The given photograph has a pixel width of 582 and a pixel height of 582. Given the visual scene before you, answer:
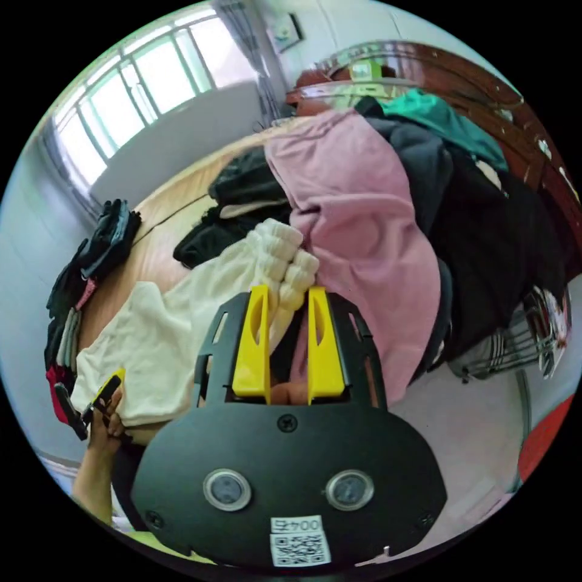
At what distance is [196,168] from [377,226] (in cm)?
160.8

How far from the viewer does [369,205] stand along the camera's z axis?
20.1cm

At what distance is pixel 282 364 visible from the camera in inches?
10.05

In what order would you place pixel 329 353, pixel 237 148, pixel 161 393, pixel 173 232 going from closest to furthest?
pixel 329 353, pixel 161 393, pixel 173 232, pixel 237 148

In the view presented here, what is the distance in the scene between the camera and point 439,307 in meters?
0.184

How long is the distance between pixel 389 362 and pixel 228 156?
151.5cm

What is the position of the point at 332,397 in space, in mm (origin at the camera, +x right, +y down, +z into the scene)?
(16, 40, 61)

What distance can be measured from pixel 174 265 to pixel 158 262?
127 millimetres

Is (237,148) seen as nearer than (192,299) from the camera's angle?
No

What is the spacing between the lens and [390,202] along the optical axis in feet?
0.656

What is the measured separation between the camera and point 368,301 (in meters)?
0.222

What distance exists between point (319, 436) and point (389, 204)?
26.9 centimetres

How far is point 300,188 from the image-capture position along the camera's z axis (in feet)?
0.958

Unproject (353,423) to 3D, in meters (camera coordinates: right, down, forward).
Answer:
(0.019, 0.040, 0.044)

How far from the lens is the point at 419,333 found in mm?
194

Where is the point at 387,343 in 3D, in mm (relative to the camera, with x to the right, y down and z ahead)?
(134, 64, 217)

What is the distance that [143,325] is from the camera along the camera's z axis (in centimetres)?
35.5

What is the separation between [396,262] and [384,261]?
1.6 cm

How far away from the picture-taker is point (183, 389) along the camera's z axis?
0.266 meters

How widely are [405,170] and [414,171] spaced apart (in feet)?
0.058

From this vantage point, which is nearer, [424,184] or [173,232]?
[424,184]

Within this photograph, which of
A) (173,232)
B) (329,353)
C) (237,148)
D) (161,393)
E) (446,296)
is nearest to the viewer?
(329,353)

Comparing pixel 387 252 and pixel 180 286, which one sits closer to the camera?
pixel 387 252
